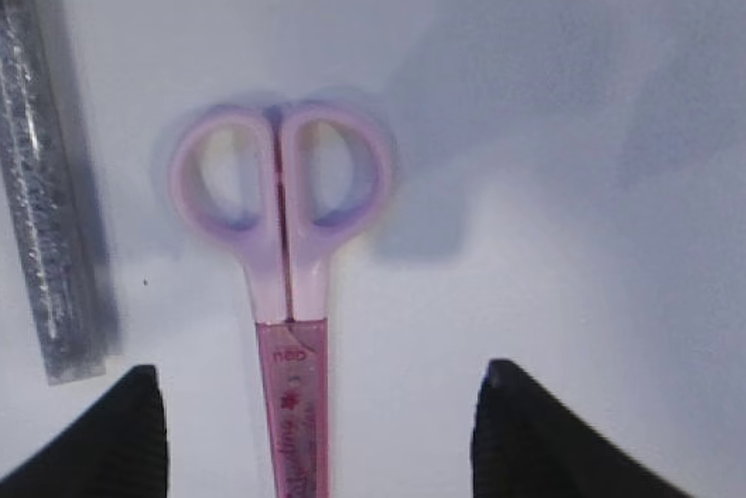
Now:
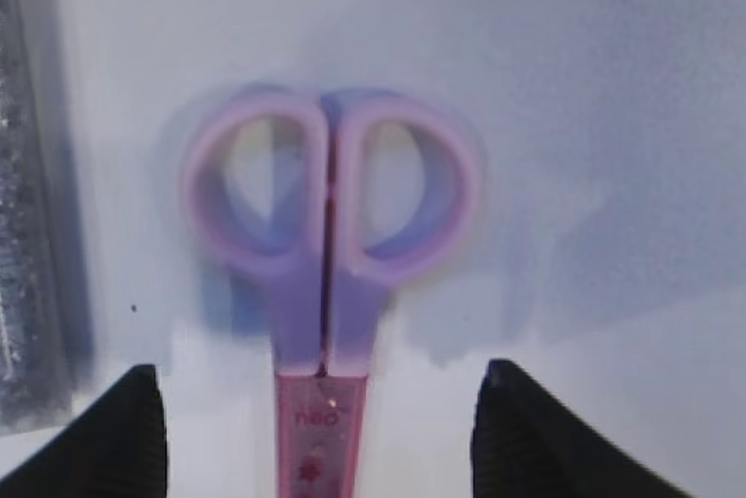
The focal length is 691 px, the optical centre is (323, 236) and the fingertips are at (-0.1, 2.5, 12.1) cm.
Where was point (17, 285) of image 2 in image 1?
[56, 263]
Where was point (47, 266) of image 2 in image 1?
[77, 250]
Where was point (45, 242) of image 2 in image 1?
[75, 232]
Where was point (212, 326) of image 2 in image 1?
[204, 291]
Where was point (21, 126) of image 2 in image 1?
[53, 148]
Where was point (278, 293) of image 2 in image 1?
[249, 259]
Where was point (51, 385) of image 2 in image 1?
[86, 343]
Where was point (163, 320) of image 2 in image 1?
[168, 290]
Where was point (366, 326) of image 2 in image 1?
[318, 279]
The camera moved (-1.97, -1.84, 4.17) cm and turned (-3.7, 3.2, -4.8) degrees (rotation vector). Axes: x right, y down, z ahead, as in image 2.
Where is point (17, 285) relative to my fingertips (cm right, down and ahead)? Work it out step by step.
Same point in image 1: (56, 263)
Lens distortion: small
Corrected for the turn = (56, 263) rotated by (3.7, -3.2, 4.8) degrees = (11, 194)
Shift in y = 194 − 285 = -91 px
Pixels from centre = 194 − 236 = -42 px
Depth = (focal length × move down − pixels from centre × move ahead) / shift = (691 × (-1.84) − (-42) × 4.17) / (-91) = (-1271.44 − (-175.14)) / (-91) = -1096.3 / (-91) = 12.0 cm
Right of the camera = (x − centre x) × depth / focal length = (17 − 323) × 12.0 / 691 = -5.3 cm
Down from the camera = (y − centre y) × depth / focal length = (285 − 236) × 12.0 / 691 = 0.9 cm
Offset = (right, down, depth) − fingertips = (-5.3, 0.9, 12.0) − (-0.1, 2.5, 12.1) = (-5.2, -1.6, -0.1) cm
Is that point where the fingertips would close? no
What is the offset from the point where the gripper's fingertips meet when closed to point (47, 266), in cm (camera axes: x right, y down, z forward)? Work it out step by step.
Same point in image 1: (77, 250)
Lens distortion: small
Corrected for the turn = (77, 250) rotated by (3.7, -3.2, 4.8) degrees = (34, 182)
Shift in y = 182 − 266 = -84 px
Pixels from centre = 182 − 236 = -54 px
Depth = (focal length × move down − pixels from centre × move ahead) / shift = (691 × (-1.84) − (-54) × 4.17) / (-84) = (-1271.44 − (-225.18)) / (-84) = -1046.26 / (-84) = 12.5 cm
Right of the camera = (x − centre x) × depth / focal length = (47 − 323) × 12.5 / 691 = -5.0 cm
Down from the camera = (y − centre y) × depth / focal length = (266 − 236) × 12.5 / 691 = 0.5 cm
Offset = (right, down, depth) − fingertips = (-5.0, 0.5, 12.5) − (-0.1, 2.5, 12.1) = (-4.9, -2.0, 0.4) cm
Is that point where the fingertips would close? maybe
